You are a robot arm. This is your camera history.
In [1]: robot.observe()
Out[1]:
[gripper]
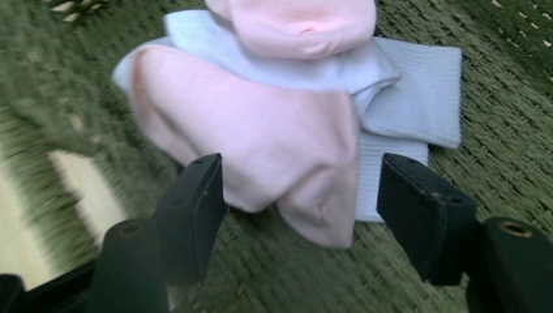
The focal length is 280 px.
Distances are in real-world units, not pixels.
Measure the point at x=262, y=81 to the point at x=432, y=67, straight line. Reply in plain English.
Estimated: 11.2 centimeters.
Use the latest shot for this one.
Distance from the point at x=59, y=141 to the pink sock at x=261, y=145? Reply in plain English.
I'd say 9.2 centimeters.
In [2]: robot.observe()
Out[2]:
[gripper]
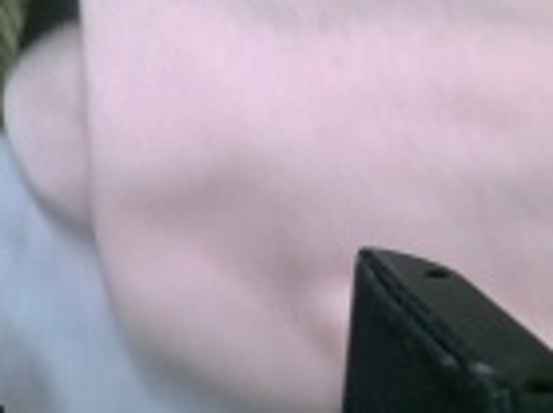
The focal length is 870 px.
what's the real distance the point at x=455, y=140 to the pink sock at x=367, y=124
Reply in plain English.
Best guess: 1.3 centimeters.
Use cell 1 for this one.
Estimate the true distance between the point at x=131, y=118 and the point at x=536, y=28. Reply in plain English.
Approximately 27.8 centimeters.
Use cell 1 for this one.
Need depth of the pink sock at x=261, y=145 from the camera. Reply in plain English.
Estimated at 15.8 centimeters.
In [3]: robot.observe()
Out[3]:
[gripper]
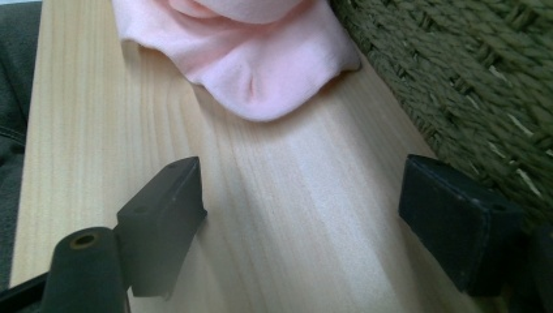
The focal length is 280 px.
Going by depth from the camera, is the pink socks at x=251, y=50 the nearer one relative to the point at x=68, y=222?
Nope.
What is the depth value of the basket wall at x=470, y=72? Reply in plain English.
Its depth is about 8.7 centimeters.
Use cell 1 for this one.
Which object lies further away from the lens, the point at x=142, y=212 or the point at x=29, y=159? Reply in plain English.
I'd go with the point at x=142, y=212.
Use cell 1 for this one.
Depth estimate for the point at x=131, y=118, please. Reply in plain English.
Close to 21.0 centimeters.
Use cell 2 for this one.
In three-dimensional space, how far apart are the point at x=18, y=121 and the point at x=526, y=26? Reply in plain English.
I'd say 7.8 centimeters.
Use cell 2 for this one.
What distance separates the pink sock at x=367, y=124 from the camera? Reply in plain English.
Roughly 13.2 centimeters.
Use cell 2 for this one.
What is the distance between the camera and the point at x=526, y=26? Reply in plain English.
13.8 centimeters or so.
